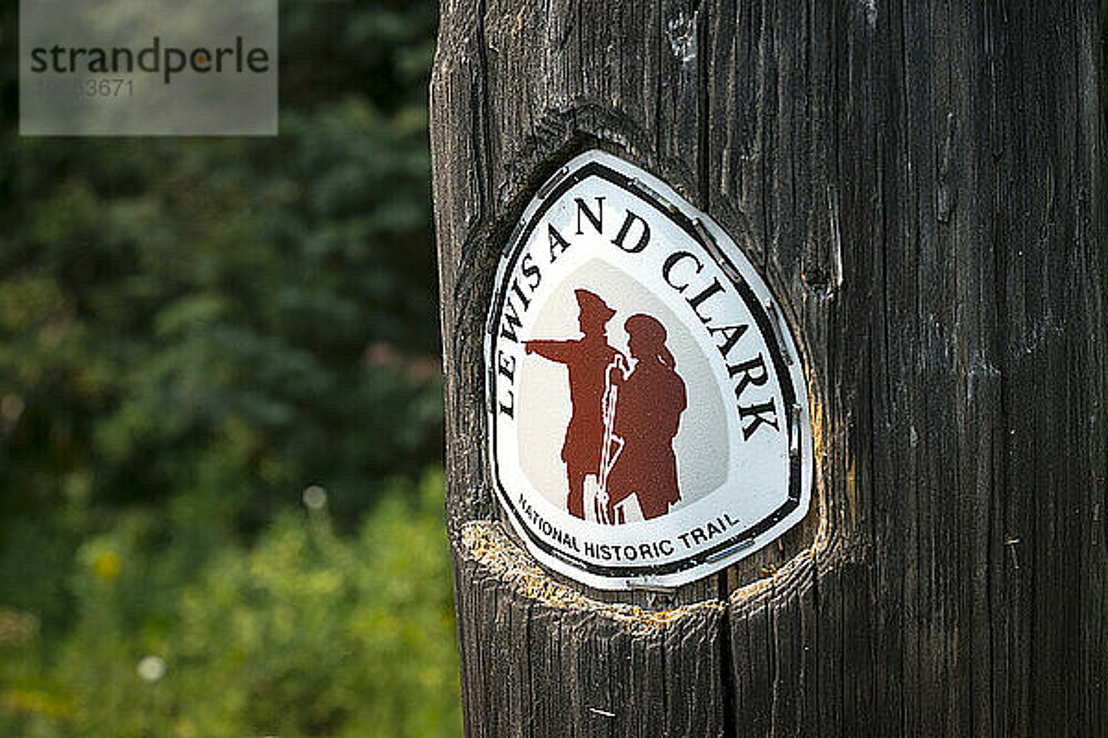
Checking: how far is the shield-shaped sign located at 641,384 from the point at 523,283, in cm? Return JSON.
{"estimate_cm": 3.8}
Checking: how far is the point at 933,377 from the point at 804,380, in cm? Return JSON.
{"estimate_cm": 2.5}
The shield-shaped sign located at 641,384 — depth, in cm? Return JSON.
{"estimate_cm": 37.9}
Distance of the point at 804,380 from the lens, in cm? Return JSON.
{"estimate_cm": 36.8}
From this vantage point, how far off is the point at 523,283, in cm? Return JSON.
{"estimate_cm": 39.8}
